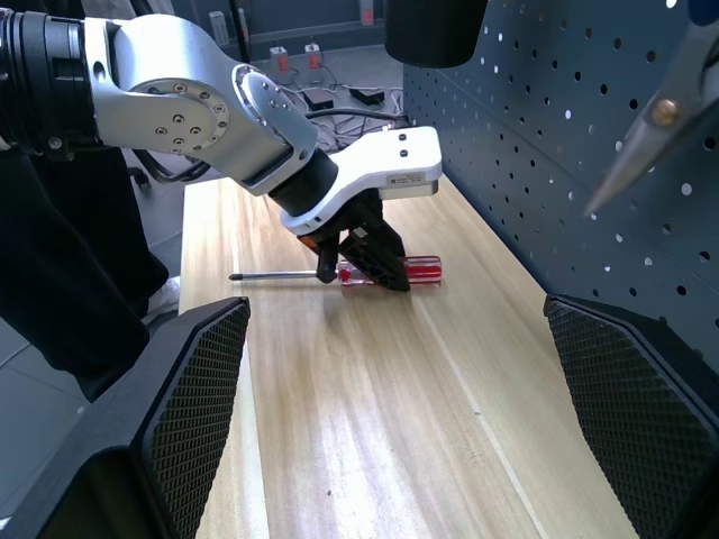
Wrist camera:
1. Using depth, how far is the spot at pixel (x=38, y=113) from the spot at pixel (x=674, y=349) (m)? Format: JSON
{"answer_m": 0.260}
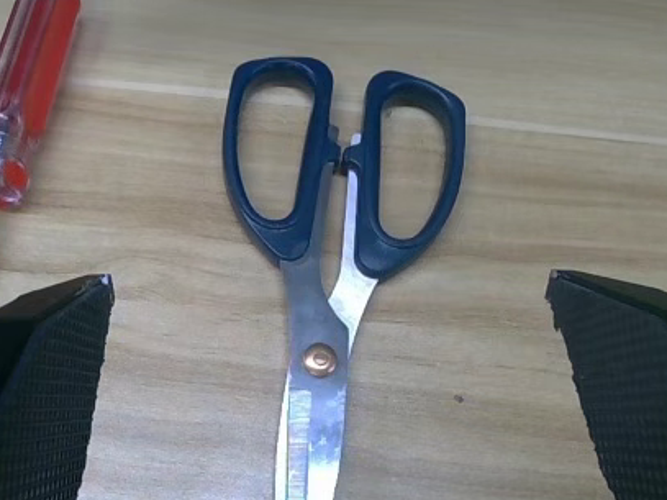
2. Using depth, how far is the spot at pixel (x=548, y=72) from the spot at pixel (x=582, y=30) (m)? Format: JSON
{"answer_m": 0.033}
